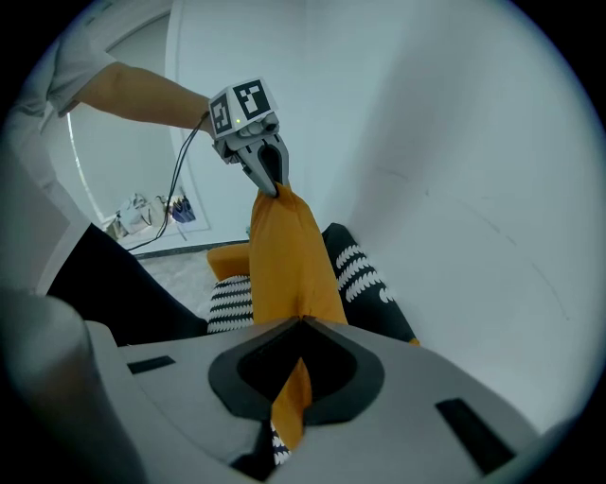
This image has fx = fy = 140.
far object the spot at (x=397, y=280) vs the spot at (x=228, y=300): The spot at (x=228, y=300)
the spot at (x=313, y=202)–the spot at (x=381, y=205) distance: 707 mm
the spot at (x=313, y=202) depth value: 1053 mm
the spot at (x=191, y=262) camera depth: 1247 mm
farther of the spot at (x=311, y=172) and the spot at (x=220, y=304): The spot at (x=311, y=172)
